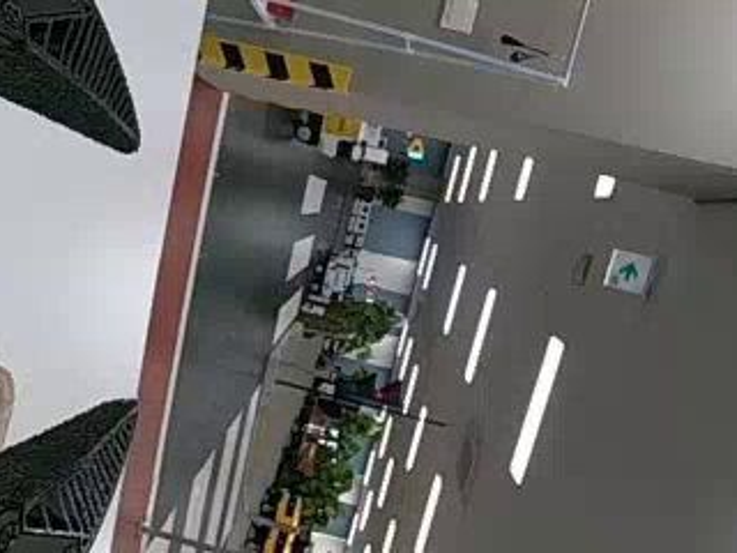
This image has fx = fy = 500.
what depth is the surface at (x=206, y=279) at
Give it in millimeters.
3503 millimeters
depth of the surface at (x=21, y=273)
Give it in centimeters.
35.1 centimeters
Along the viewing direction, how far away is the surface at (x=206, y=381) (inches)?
159.1 inches
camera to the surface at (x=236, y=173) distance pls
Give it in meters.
3.596 meters
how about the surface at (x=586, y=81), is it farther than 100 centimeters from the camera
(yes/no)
yes
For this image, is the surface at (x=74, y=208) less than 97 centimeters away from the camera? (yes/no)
yes
